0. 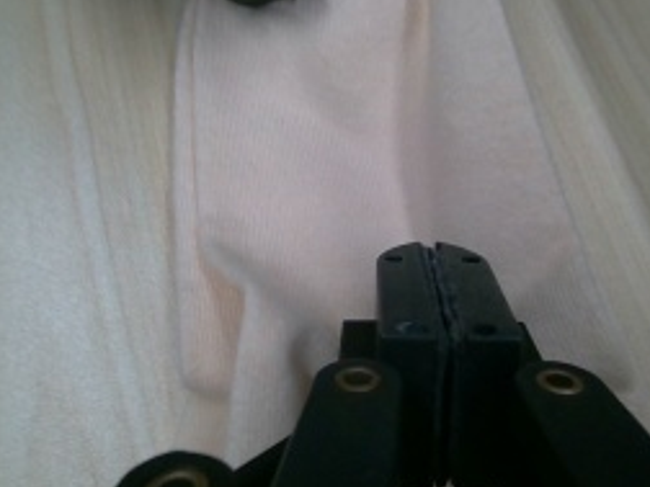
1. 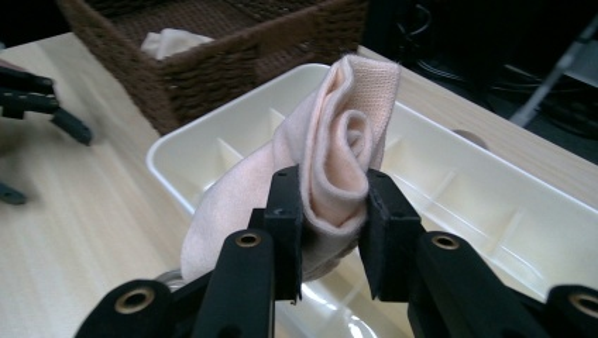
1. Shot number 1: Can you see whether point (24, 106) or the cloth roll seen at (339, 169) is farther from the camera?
point (24, 106)
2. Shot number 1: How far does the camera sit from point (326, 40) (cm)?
33.2 centimetres
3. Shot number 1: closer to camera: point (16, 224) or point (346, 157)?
point (346, 157)
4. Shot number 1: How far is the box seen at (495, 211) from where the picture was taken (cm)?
26.1 centimetres
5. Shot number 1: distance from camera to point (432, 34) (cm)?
154.2 centimetres
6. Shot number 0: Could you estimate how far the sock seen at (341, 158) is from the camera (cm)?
11.3 centimetres
